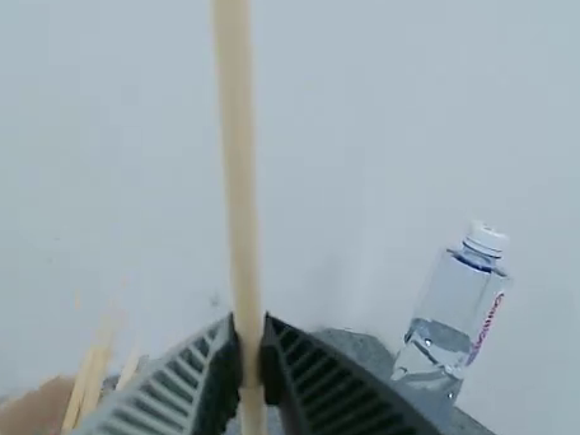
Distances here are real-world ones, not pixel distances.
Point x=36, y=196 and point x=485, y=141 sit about 0.506 m from each other.
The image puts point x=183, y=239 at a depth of 0.582 m.
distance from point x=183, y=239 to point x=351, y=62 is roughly 0.267 m
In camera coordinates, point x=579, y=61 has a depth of 0.647 m.
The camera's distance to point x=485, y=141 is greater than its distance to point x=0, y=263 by 0.239 m.
